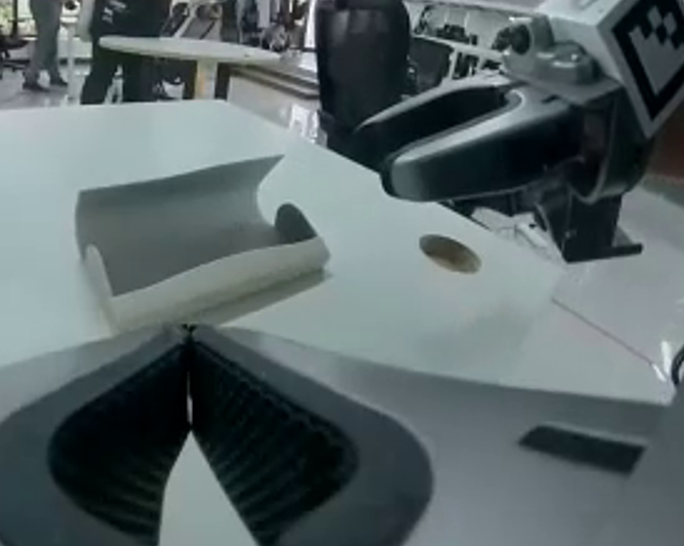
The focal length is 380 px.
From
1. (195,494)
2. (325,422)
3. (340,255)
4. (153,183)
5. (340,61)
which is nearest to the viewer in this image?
(325,422)

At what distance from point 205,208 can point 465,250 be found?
0.250 meters

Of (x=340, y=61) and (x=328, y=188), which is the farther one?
(x=340, y=61)

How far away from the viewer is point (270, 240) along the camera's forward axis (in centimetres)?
31.2

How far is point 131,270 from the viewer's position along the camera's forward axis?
0.227 m

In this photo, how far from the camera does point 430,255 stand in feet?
1.203

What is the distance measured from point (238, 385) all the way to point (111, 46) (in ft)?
6.196

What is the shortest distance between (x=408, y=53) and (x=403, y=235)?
557 mm

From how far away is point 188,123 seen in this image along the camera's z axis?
501 mm

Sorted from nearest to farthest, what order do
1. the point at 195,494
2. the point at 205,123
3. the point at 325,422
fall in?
the point at 325,422 < the point at 195,494 < the point at 205,123

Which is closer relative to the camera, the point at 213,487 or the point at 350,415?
the point at 350,415

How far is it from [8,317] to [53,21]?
3.782 metres

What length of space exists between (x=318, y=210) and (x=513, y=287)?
0.622ft

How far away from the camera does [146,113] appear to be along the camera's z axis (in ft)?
1.610

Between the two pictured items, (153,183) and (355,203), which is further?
(355,203)

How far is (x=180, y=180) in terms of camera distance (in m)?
0.242

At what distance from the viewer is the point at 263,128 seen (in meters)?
0.561

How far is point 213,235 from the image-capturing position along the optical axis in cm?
28.4

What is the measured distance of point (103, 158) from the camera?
34.5 centimetres

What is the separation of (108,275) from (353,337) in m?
0.162

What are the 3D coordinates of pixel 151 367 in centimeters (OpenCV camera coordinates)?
(-4.4, 2.6, 8.8)

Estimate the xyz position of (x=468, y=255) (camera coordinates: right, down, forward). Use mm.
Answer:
(119, -13, 385)

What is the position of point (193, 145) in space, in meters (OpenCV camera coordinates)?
(-0.184, -0.159, 0.439)
